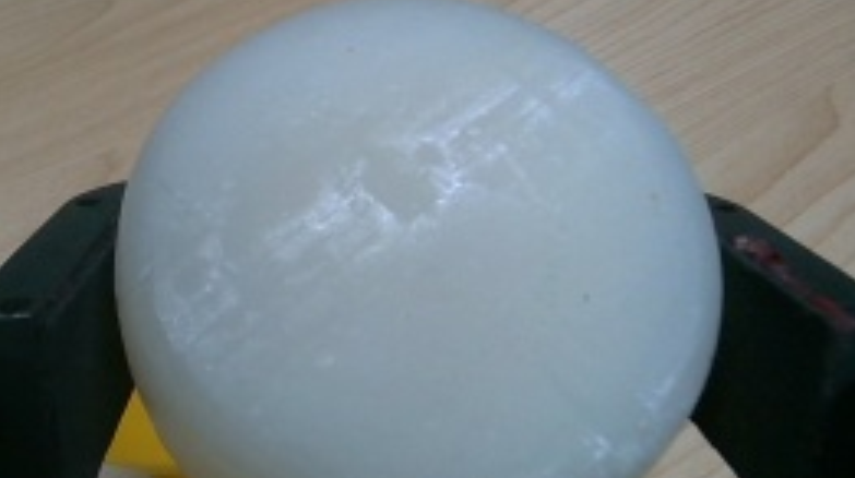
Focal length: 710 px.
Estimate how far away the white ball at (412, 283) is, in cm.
7.2
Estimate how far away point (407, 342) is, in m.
0.066
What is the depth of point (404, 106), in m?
0.073
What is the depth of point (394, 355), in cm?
6.6
